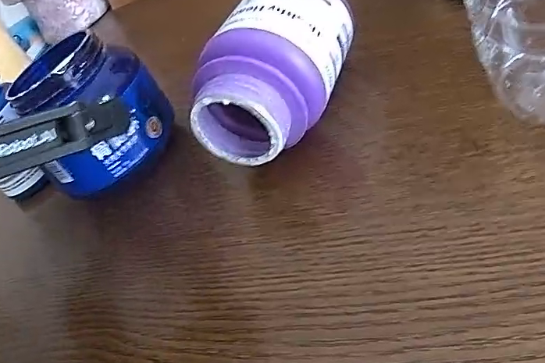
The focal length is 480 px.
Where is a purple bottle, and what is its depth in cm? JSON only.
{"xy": [267, 76], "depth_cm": 18.8}
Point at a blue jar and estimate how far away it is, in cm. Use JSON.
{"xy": [80, 69], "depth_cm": 23.6}
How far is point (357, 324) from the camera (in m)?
0.156
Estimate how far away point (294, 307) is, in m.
0.173
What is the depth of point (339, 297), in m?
0.167
